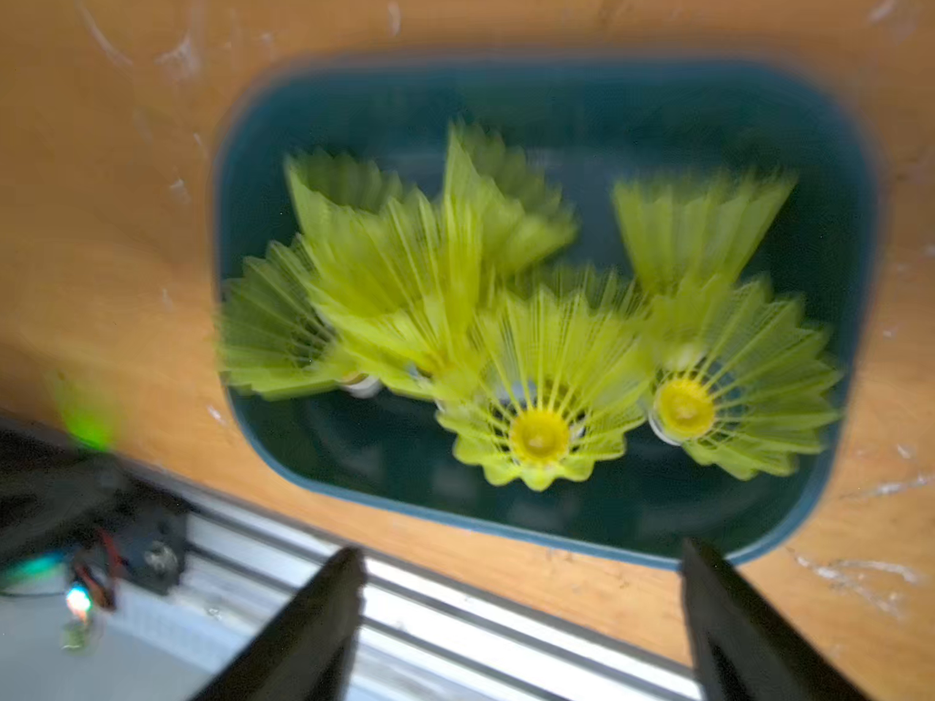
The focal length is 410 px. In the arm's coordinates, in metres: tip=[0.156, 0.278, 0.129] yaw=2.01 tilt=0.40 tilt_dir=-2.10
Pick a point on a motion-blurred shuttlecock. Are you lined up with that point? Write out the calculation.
Motion-blurred shuttlecock: at (552, 409)
Where the gripper would land: (543, 470)
Error right in the picture ~ 0.003 m
Error up in the picture ~ 0.020 m
Picture right, in the arm's axes = (cos(yaw), sin(yaw)) = (cos(2.01), sin(2.01)) = (-0.425, 0.905)
Picture up, in the arm's axes = (-sin(yaw), cos(yaw)) = (-0.905, -0.425)
Move = error right * picture right + error up * picture up = 0.003 * (-0.425, 0.905) + 0.020 * (-0.905, -0.425) = (-0.019, -0.006) m
Goal = tip + move = (0.156, 0.278) + (-0.019, -0.006) = (0.137, 0.272) m
Distance to move = sqrt((-0.019)**2 + (-0.006)**2) = 0.01992 m
Lined up (within 0.02 m)? 0.01992 < 0.02, so yes
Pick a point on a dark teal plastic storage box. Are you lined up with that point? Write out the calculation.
Dark teal plastic storage box: at (605, 117)
Where the gripper would land: (543, 470)
Error right in the picture ~ 0.017 m
Error up in the picture ~ 0.120 m
Picture right, in the arm's axes = (cos(yaw), sin(yaw)) = (cos(2.01), sin(2.01)) = (-0.425, 0.905)
Picture up, in the arm's axes = (-sin(yaw), cos(yaw)) = (-0.905, -0.425)
Move = error right * picture right + error up * picture up = 0.017 * (-0.425, 0.905) + 0.120 * (-0.905, -0.425) = (-0.116, -0.036) m
Goal = tip + move = (0.156, 0.278) + (-0.116, -0.036) = (0.040, 0.242) m
Distance to move = sqrt((-0.116)**2 + (-0.036)**2) = 0.121 m
Lined up (within 0.02 m)? 0.121 >= 0.02, so no
